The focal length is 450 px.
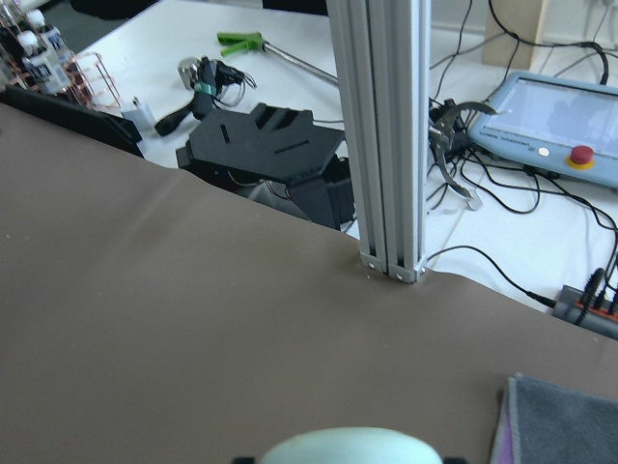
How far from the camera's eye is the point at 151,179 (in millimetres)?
688

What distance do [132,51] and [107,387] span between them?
103.6cm

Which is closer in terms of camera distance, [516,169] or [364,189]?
[364,189]

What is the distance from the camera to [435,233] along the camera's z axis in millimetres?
654

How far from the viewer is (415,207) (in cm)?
40.2

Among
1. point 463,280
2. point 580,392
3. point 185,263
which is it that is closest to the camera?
point 580,392

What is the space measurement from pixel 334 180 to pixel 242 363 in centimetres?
28.4

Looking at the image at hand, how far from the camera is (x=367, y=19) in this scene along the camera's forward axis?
0.953ft

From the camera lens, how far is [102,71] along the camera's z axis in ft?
3.76

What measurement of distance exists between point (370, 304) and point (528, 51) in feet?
2.12

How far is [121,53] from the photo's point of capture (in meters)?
1.23

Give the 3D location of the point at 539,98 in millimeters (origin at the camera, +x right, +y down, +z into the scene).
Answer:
(392, -227, 763)

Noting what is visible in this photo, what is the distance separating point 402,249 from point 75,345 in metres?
0.38

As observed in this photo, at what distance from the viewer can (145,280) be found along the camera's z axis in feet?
1.83

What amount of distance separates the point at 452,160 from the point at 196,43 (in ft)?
2.63

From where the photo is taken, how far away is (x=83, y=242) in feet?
2.05

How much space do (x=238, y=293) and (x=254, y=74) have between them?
2.171 feet

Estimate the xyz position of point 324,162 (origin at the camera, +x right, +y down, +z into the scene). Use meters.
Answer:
(0.020, -0.093, 0.611)

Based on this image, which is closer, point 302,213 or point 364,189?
point 364,189

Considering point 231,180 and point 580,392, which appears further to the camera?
point 231,180

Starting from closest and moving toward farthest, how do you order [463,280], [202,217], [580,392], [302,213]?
[580,392] → [463,280] → [202,217] → [302,213]

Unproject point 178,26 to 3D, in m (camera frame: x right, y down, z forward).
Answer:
(-0.379, -0.585, 1.280)

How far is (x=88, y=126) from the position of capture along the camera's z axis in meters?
0.78
